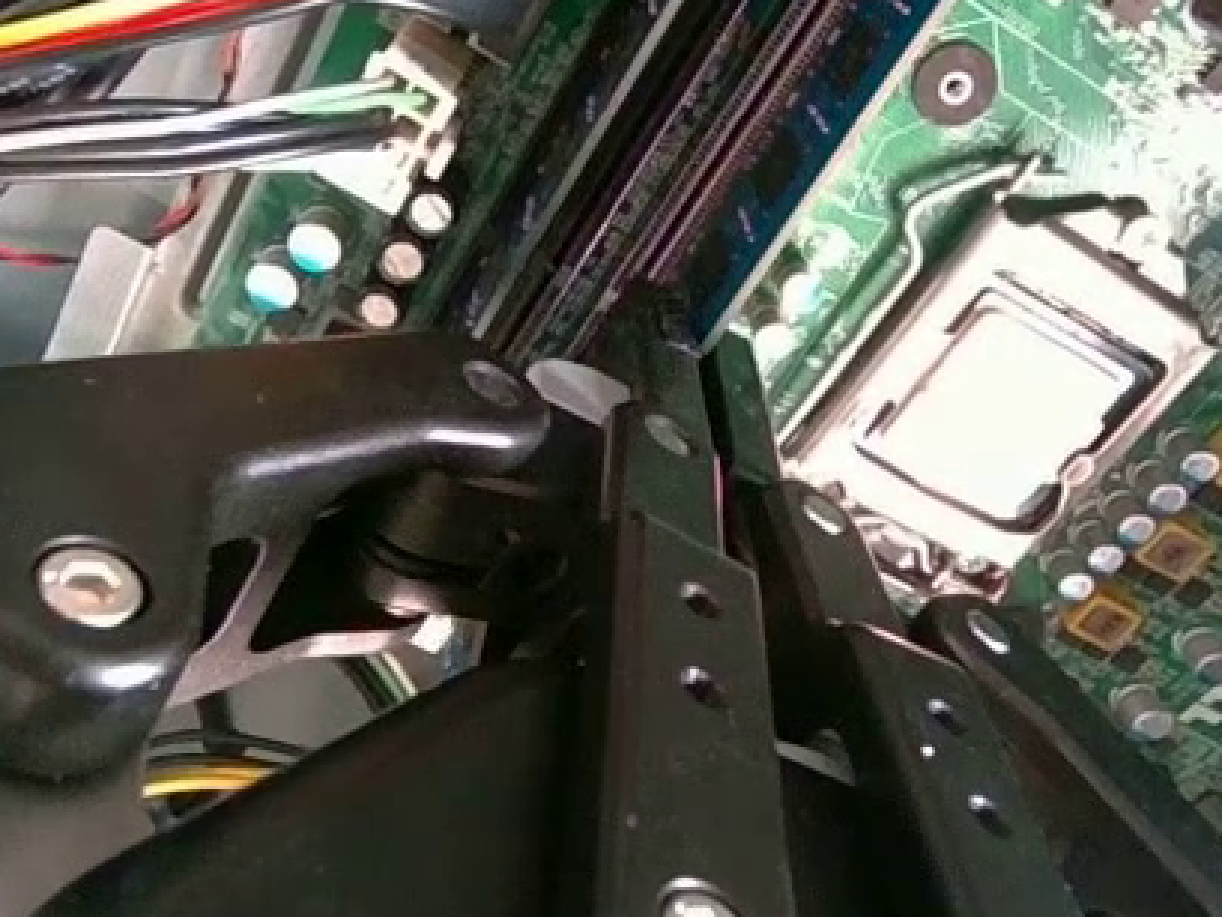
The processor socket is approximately 5.5 centimetres in width.
